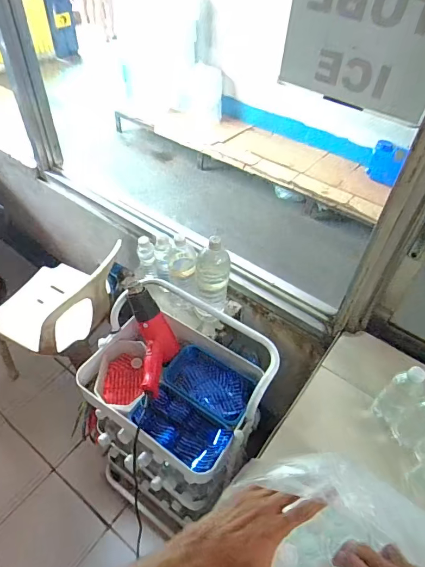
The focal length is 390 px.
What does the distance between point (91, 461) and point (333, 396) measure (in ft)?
3.351

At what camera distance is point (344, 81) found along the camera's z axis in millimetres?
706

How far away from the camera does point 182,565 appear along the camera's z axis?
440 millimetres

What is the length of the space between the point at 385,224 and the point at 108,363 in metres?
0.732

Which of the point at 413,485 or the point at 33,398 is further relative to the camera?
the point at 33,398

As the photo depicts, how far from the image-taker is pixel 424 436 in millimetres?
736

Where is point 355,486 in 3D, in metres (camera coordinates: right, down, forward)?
(0.181, 0.256, 0.490)

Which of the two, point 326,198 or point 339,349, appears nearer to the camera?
point 339,349

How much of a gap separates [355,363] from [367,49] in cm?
64.5

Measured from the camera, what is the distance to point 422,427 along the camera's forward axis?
0.736 m

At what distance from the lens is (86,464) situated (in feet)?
4.793

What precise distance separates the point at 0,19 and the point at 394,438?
154.0cm

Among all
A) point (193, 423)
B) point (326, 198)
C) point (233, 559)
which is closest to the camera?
point (233, 559)

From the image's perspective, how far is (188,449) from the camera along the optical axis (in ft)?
2.885

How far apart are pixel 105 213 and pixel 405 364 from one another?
1.084 meters

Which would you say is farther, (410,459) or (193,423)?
(193,423)

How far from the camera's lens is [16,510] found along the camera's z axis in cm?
136.3

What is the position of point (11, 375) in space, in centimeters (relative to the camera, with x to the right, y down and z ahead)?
(-85.9, 39.3, 165.5)

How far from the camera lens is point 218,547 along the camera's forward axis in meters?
0.461

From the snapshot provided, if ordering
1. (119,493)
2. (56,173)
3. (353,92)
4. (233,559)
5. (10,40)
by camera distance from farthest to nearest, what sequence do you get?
(56,173) > (119,493) > (10,40) > (353,92) > (233,559)

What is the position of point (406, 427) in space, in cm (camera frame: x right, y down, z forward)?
(38.5, 28.6, 76.9)

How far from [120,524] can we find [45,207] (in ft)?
4.158

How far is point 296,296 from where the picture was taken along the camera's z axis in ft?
3.716
